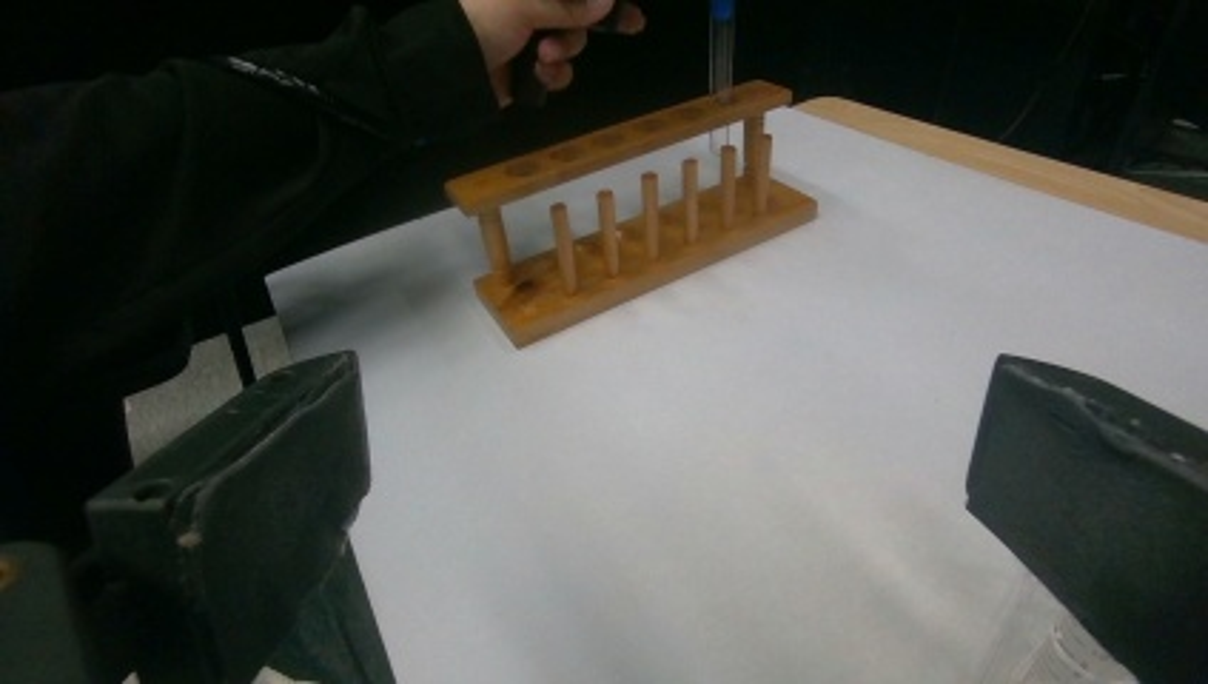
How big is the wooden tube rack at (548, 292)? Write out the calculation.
Actual span ≈ 19.5 cm
Opposite edges: (492, 261), (767, 169)
Span in pixels = √((767 - 492)² + (261 - 169)²) = 290 px
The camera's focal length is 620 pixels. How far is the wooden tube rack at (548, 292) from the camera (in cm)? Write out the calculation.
Depth = focal length × actual span / span in pixels = 620 × 19.5 / 290 = 41.7 cm
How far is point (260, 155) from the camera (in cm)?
32.2
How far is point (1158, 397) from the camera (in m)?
0.289
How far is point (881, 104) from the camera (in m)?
1.474
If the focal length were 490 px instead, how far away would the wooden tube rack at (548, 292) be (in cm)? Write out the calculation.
Depth = focal length × actual span / span in pixels = 490 × 19.5 / 290 = 32.9 cm
